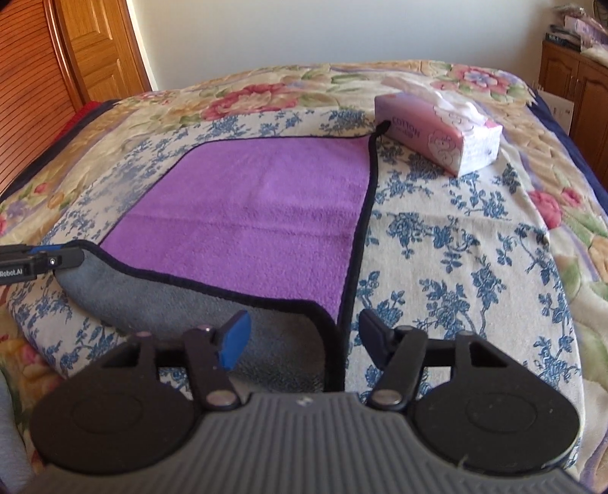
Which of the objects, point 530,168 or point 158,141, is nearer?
point 530,168

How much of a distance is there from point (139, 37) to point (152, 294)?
211.4cm

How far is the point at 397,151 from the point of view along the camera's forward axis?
0.33 m

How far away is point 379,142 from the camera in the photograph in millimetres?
352

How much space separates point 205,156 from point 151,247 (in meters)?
0.18

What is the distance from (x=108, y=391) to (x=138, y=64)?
216.5cm

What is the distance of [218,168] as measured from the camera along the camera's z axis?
1.125ft

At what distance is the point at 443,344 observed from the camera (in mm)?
84

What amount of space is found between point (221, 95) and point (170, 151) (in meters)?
0.38

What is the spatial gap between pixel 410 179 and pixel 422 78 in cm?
53.2

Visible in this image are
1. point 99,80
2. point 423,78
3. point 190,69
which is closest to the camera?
point 423,78

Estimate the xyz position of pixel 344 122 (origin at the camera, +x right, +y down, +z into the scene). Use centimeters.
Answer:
(6.0, -20.0, 40.9)

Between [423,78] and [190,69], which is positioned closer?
[423,78]

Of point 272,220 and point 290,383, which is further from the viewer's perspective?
point 272,220

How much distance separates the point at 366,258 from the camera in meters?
0.22

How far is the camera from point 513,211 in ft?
0.77

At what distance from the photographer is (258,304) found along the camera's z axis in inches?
7.28

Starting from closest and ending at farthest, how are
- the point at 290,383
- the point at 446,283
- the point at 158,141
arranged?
the point at 290,383, the point at 446,283, the point at 158,141

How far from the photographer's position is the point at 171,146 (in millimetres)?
451

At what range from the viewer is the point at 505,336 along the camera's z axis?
15.3cm

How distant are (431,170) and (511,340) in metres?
0.21

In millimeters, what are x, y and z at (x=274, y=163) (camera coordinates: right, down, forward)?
(-39, -105, 331)

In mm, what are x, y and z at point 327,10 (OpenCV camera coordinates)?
(114, -1270, 1092)
